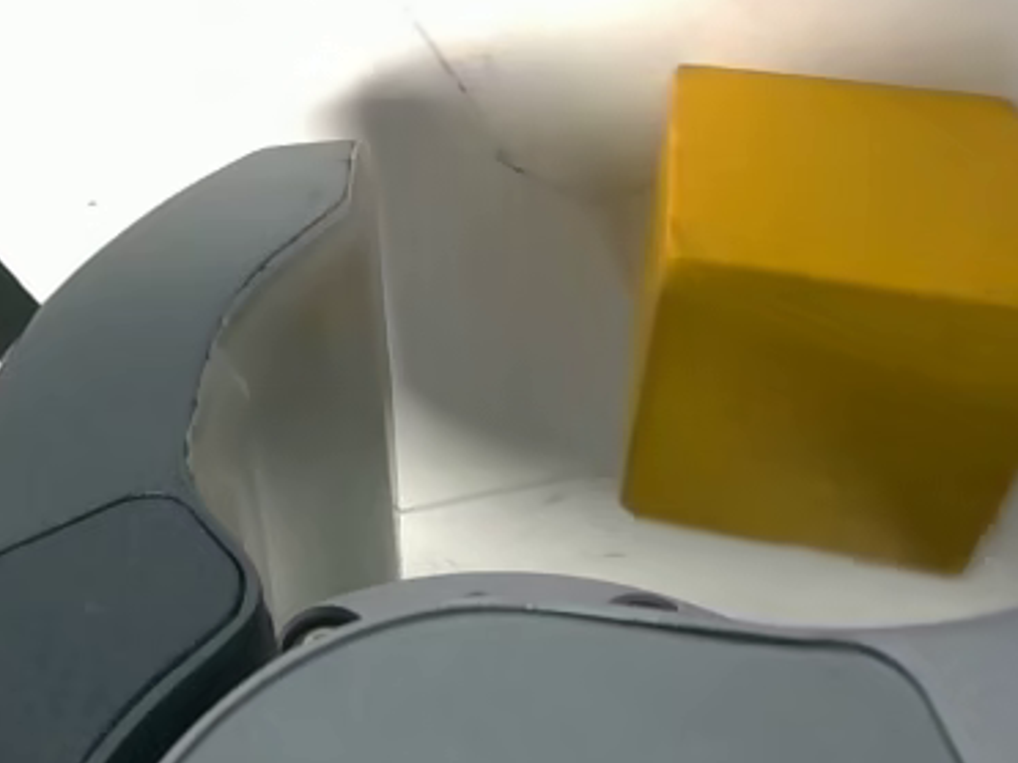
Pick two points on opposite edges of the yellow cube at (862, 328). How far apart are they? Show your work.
Actual size ≈ 5.4 cm
Edge pixels: (824, 549), (904, 89)
Apparent size = √((904 - 824)² + (549 - 89)²) = 467 px
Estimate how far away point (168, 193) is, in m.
0.17
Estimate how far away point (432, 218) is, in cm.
15.9
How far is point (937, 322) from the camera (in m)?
0.10
